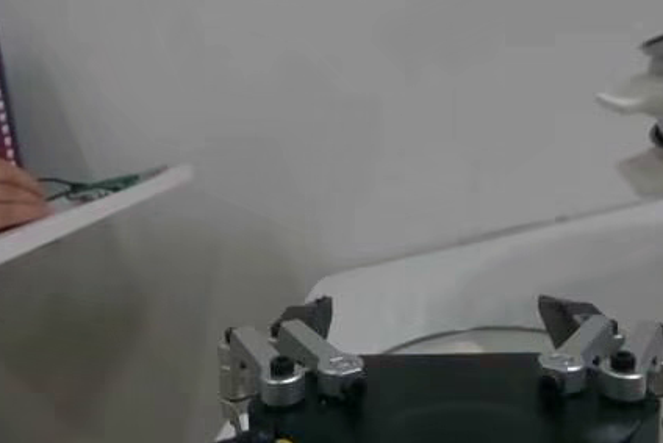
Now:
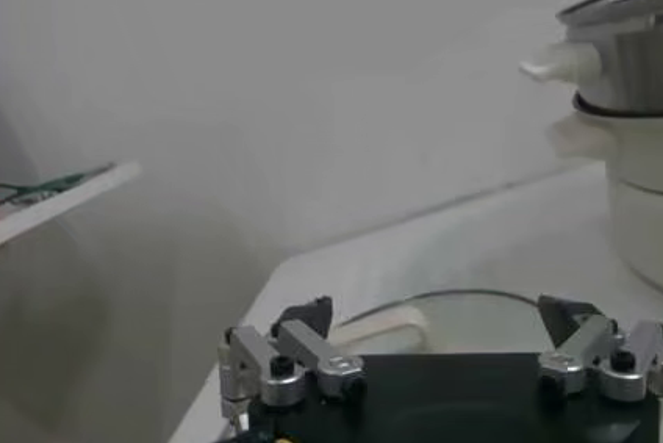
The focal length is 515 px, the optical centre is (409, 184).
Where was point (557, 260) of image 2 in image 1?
[618, 303]
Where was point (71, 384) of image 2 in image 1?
[102, 383]
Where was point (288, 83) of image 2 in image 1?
[343, 99]
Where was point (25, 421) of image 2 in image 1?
[55, 416]
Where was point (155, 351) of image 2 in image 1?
[187, 358]
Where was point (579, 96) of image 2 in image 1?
[658, 131]
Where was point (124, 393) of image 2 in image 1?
[152, 398]
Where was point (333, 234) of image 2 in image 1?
[376, 254]
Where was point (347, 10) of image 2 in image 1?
[409, 29]
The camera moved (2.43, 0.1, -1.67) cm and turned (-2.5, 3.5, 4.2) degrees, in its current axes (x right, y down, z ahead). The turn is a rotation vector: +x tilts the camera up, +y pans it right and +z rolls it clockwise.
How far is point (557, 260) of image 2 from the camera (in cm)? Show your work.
Match in image 1: (618, 303)
Lens distortion: small
Corrected for the turn = (618, 303) rotated by (2.5, -3.5, -4.2) degrees = (588, 263)
Shift in x = 588 − 557 = 31 px
Pixels from centre = 588 − 409 = 179 px
Depth = (focal length × move right − pixels from centre × move ahead) ÷ shift = (515 × 2.43 − 179 × (-1.67)) ÷ 31 = (1251.45 − (-298.93)) ÷ 31 = 1550.38 ÷ 31 = 50.0 cm
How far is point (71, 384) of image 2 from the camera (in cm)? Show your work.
Match in image 1: (102, 383)
Lens distortion: small
Corrected for the turn = (102, 383) rotated by (2.5, -3.5, -4.2) degrees = (79, 388)
Shift in x = 79 − 71 = 8 px, too small to triangulate
Depth ≈ 86.9 cm
